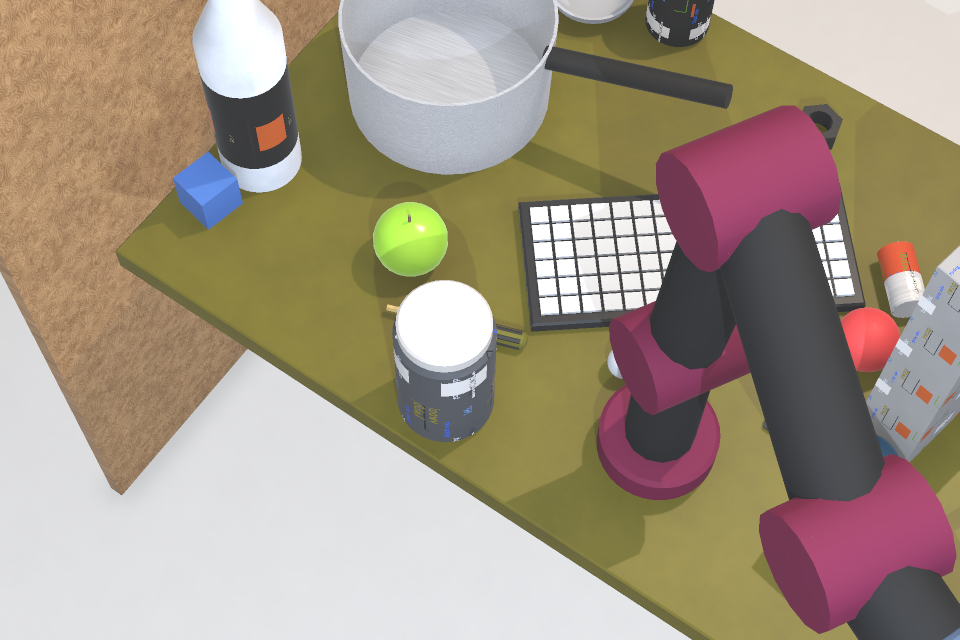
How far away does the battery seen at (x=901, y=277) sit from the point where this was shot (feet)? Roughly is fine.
5 ft.
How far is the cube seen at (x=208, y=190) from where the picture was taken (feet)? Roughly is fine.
Estimated at 5 ft.
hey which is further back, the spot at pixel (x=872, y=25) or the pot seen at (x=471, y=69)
Farther: the spot at pixel (x=872, y=25)
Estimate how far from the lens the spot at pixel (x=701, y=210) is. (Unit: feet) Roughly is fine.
It's roughly 3 ft from the lens.
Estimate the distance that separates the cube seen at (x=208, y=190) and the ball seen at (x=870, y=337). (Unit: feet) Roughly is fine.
They're about 2 ft apart.
